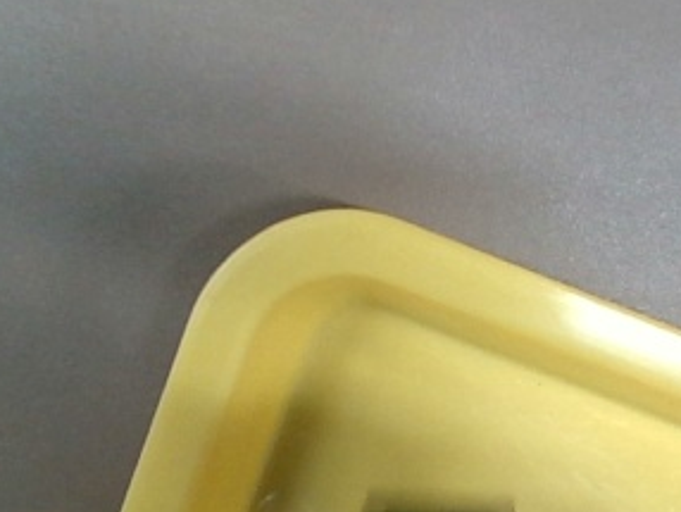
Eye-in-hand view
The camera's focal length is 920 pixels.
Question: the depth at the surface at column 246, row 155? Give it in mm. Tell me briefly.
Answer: The range from the camera to the surface at column 246, row 155 is 235 mm.

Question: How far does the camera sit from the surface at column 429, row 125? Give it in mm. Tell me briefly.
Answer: The distance from the camera to the surface at column 429, row 125 is 228 mm.

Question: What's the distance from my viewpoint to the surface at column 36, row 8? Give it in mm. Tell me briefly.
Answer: Measured from the camera, the surface at column 36, row 8 is 241 mm away.

